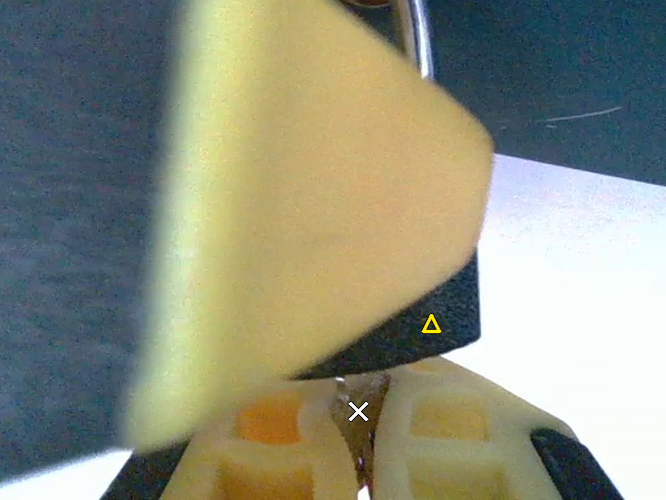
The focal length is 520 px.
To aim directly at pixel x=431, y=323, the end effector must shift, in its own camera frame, up.
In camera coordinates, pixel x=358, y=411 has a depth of 7.0 cm.
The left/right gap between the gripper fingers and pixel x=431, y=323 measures 0.8 cm to the right.
